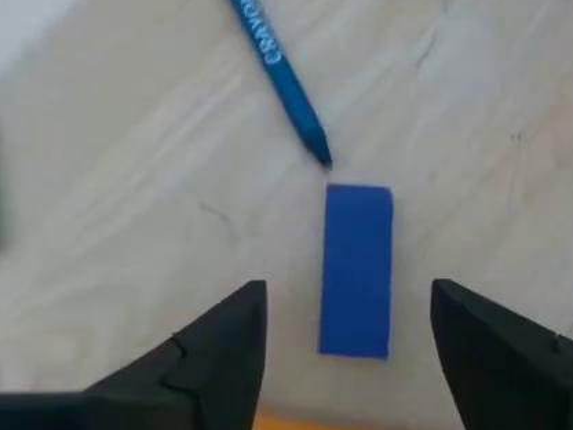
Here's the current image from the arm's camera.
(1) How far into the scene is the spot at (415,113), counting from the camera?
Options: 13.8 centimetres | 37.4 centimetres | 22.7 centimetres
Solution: 13.8 centimetres
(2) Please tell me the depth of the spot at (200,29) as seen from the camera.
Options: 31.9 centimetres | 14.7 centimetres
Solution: 14.7 centimetres
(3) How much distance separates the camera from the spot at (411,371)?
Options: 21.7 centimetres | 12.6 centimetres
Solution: 12.6 centimetres
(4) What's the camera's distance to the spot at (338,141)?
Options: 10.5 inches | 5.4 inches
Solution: 5.4 inches
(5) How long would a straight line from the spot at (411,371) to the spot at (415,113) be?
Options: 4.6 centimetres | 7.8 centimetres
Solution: 7.8 centimetres
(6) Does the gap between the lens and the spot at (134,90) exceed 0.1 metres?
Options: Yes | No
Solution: Yes
